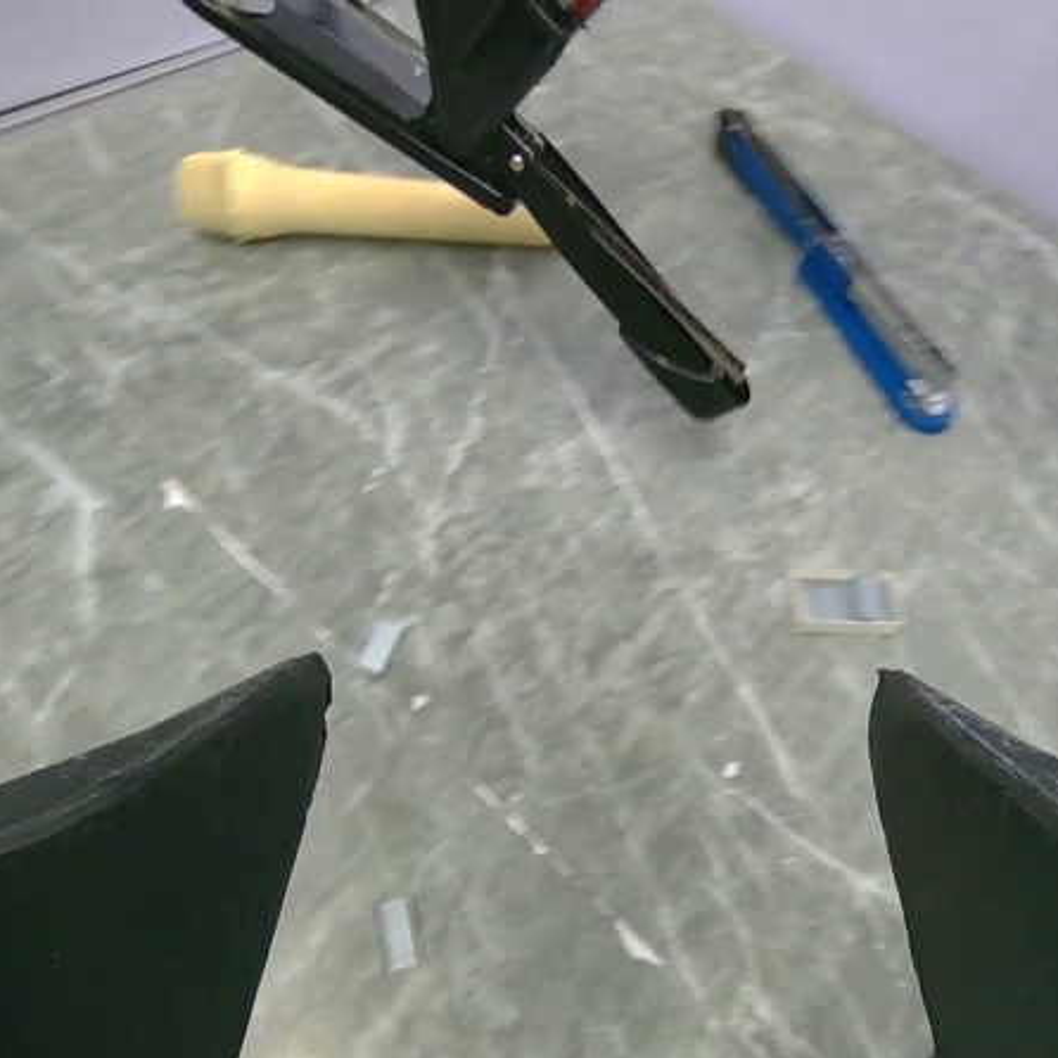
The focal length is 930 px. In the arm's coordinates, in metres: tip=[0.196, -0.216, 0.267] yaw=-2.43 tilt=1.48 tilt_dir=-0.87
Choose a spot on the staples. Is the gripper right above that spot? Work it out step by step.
Staples: at (845, 601)
Going straight down, the gripper lands at: (515, 987)
Offset right in the picture ≈ 0.149 m
Offset up in the picture ≈ 0.187 m
Picture right, in the arm's axes = (cos(yaw), sin(yaw)) = (cos(-2.43), sin(-2.43)) = (-0.757, -0.653)
Picture up, in the arm's axes = (-sin(yaw), cos(yaw)) = (0.653, -0.757)
Move = offset right × picture right + offset up × picture up = 0.149 × (-0.757, -0.653) + 0.187 × (0.653, -0.757) = (0.009, -0.239) m
Target = tip + move = (0.196, -0.216) + (0.009, -0.239) = (0.205, -0.455) m
Length of the move = √(0.009² + (-0.239)²) = 0.239 m
Lined up (within 0.02 m)? 0.239 ≥ 0.02, so no
